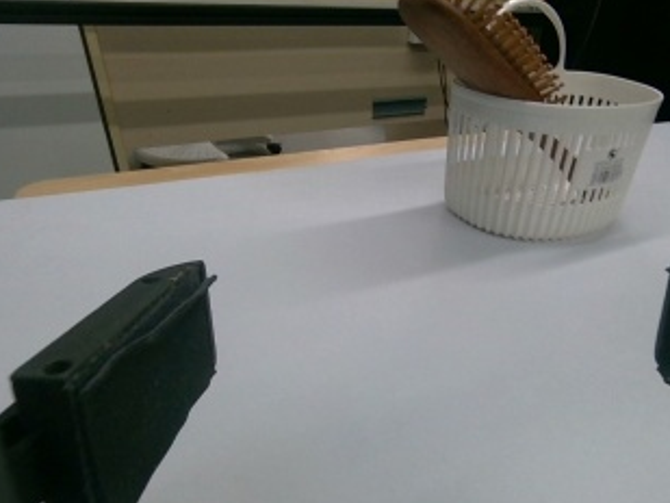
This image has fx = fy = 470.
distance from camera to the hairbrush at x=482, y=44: 0.262 m.
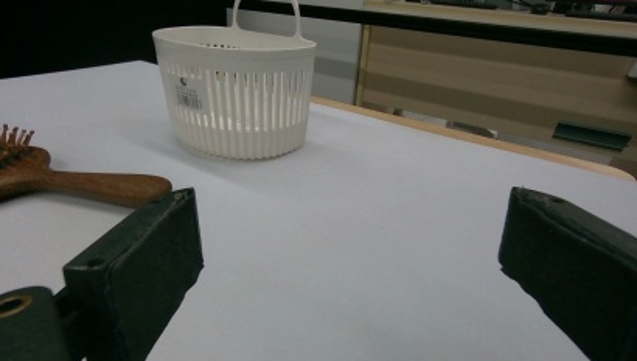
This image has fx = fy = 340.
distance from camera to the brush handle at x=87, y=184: 0.239 m.
